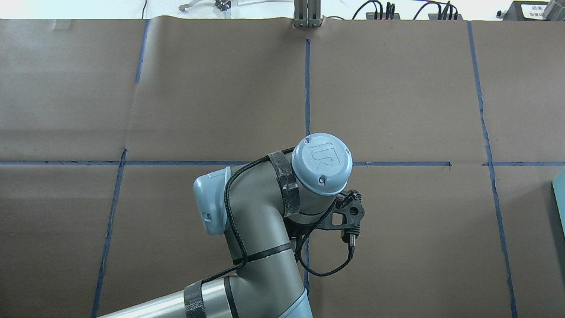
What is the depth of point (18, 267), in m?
0.817
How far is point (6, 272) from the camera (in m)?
0.809
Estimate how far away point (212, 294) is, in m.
0.482
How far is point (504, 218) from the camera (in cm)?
85.6
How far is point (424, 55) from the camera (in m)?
1.001
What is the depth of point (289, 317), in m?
0.484
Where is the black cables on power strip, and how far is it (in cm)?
(451, 13), 113.1 cm
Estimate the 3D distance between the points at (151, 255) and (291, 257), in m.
0.438
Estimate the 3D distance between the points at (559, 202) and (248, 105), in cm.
70.0
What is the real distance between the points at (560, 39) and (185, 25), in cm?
93.1
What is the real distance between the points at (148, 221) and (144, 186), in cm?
8.1
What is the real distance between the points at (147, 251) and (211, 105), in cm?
35.9
